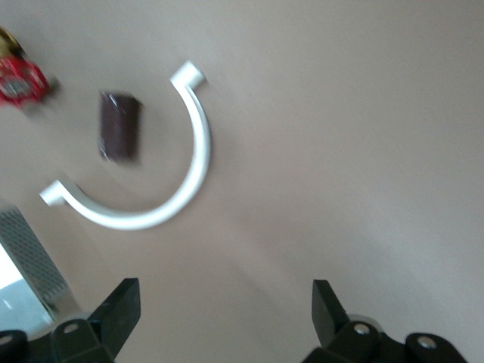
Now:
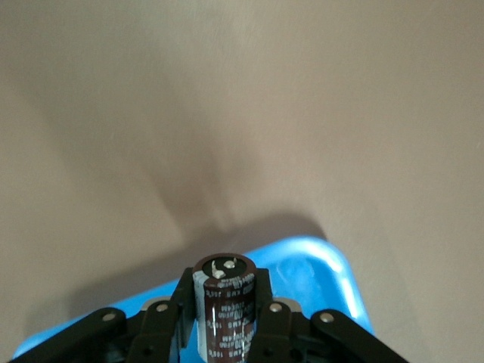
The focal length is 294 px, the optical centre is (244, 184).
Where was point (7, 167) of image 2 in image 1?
out of view
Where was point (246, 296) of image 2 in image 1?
moved
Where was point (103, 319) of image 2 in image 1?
on the gripper
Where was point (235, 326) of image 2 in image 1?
out of view
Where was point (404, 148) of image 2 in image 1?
out of view
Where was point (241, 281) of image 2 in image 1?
moved
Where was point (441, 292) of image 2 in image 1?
out of view
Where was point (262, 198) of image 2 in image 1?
out of view
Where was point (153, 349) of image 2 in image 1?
on the gripper
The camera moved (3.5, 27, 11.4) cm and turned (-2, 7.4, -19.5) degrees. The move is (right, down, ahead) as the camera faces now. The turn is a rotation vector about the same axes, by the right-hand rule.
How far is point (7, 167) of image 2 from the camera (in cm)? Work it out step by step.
Match in image 1: out of view, so can't triangulate
Depth by eye ≈ 22.0 cm
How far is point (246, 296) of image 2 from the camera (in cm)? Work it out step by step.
Match in image 1: it moved, so can't triangulate
Depth by eye ≈ 12.8 cm
